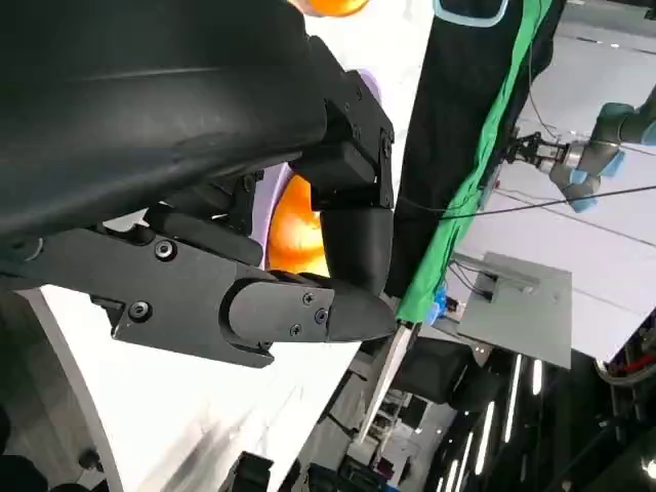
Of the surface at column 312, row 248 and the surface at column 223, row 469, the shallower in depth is the surface at column 312, row 248.
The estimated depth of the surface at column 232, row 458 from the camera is forty-two centimetres.
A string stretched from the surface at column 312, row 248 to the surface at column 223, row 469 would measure twenty-six centimetres.
